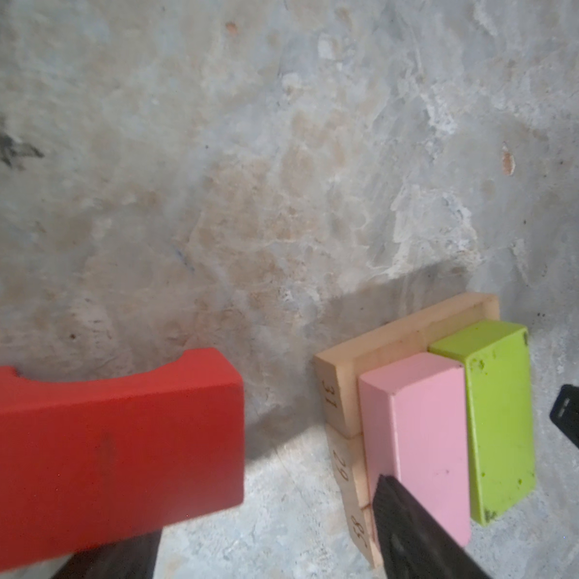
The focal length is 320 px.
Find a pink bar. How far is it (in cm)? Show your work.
Position in the image: (419, 440)
Edges: (365, 451), (468, 448)
Apparent span = √((468 − 365)² + (451 − 448)²) = 103 px
Actual span ≈ 3.3 cm
Depth = focal length × actual span / apparent span = 320 × 3.3 / 103 = 10.3 cm
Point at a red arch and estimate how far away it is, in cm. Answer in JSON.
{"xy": [63, 451], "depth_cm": 6.5}
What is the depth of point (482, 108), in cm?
13.0
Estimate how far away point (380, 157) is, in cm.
11.4
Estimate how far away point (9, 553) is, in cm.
6.4
